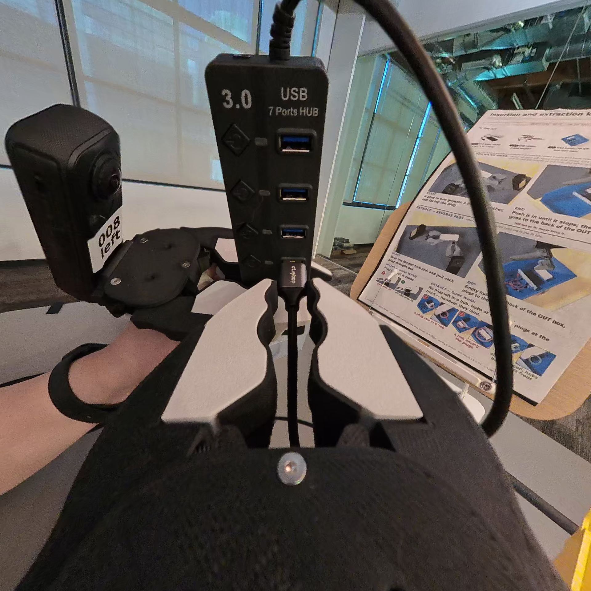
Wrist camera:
proximity winner the point at <55, 372> vs the point at <514, 59>	point at <55, 372>
the point at <353, 149> or the point at <2, 114> nearer camera	point at <2, 114>
the point at <568, 325> depth (centimetres)	30
the point at <115, 268> distance from lens (centimetres)	16
